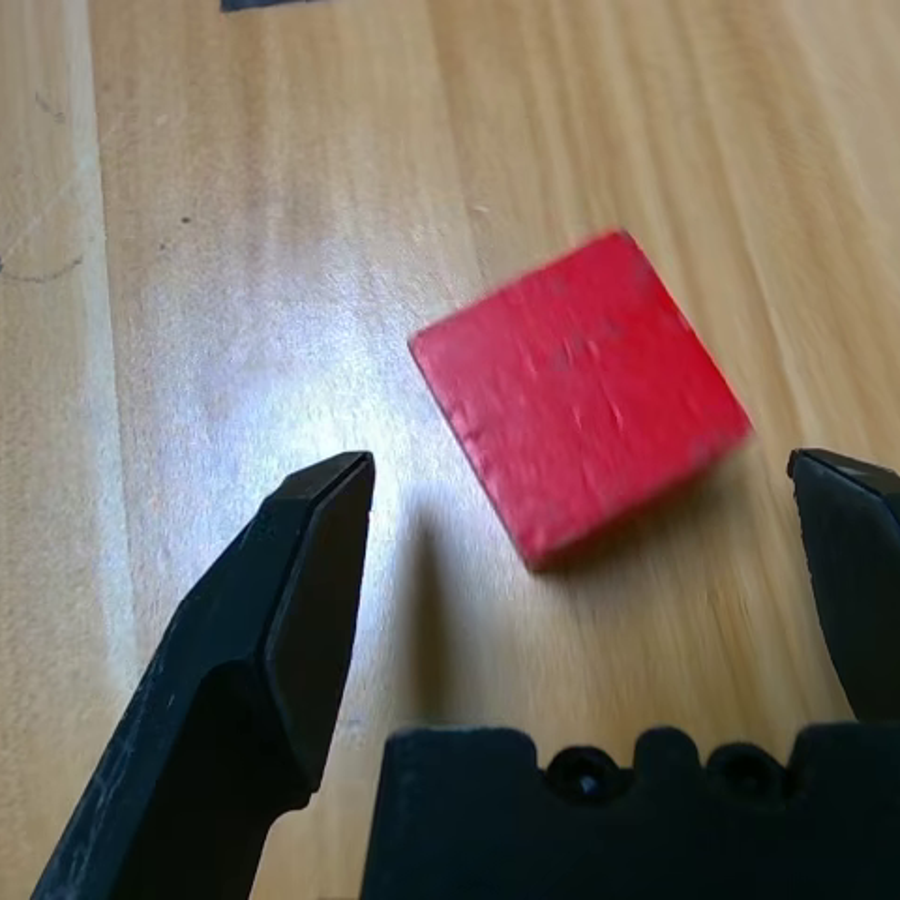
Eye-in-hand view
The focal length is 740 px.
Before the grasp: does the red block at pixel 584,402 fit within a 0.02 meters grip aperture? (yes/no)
No
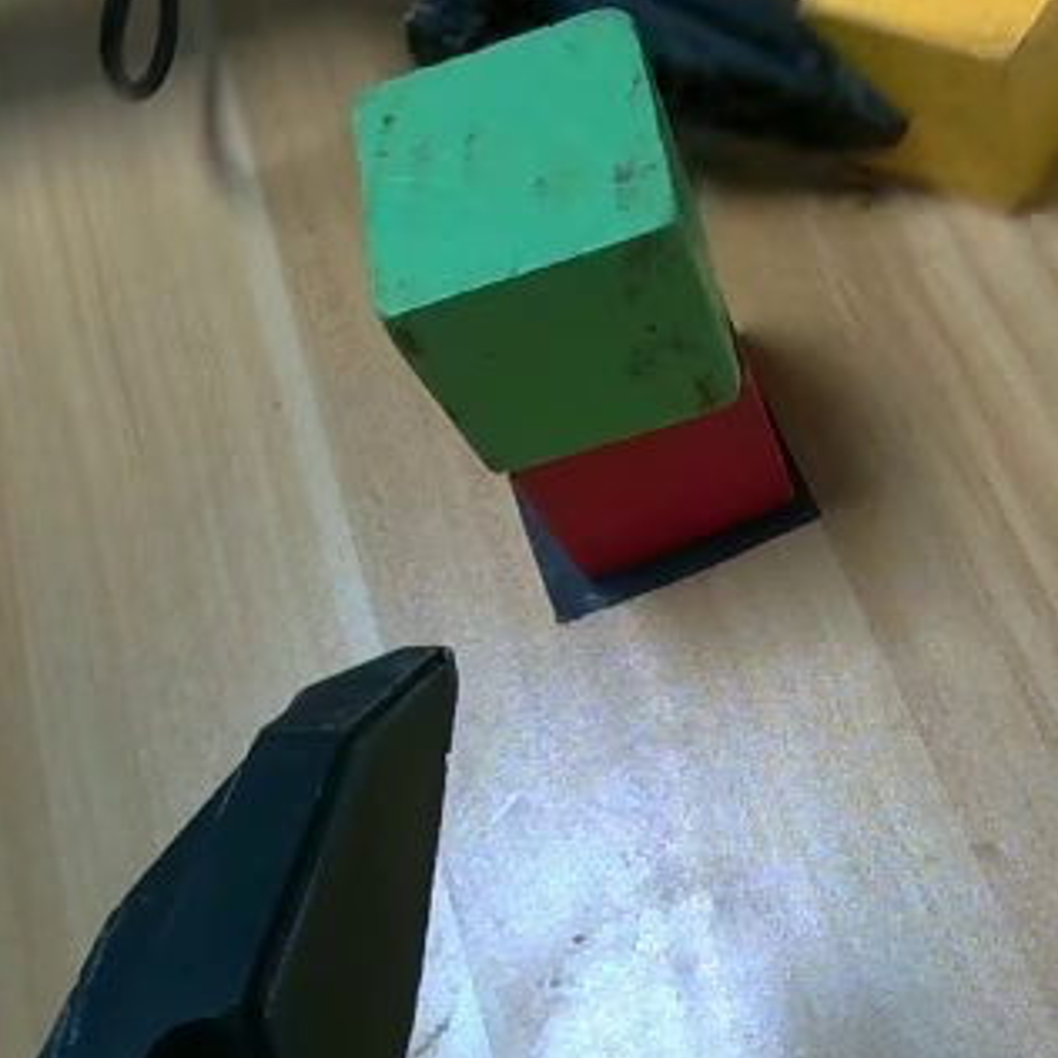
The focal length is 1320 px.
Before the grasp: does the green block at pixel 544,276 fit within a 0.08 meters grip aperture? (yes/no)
Yes
